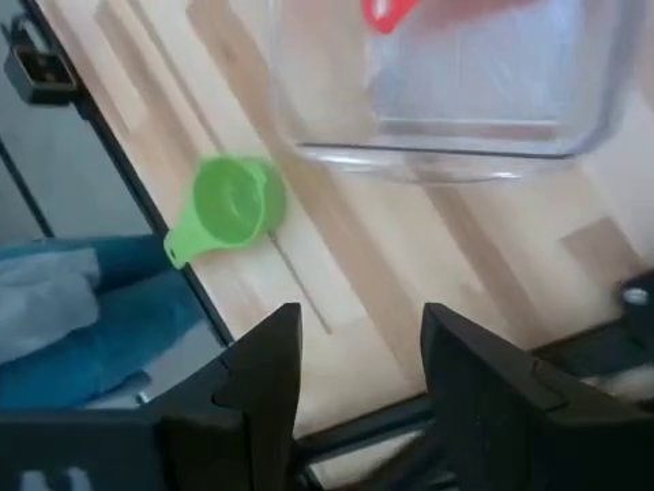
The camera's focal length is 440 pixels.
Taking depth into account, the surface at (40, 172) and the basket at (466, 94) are 202.3 cm apart.
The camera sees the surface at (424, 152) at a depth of 30.1 cm.
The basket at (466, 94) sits 28.0 cm from the camera.
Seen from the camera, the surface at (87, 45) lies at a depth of 42.7 cm.
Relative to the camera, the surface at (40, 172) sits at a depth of 183.0 cm.
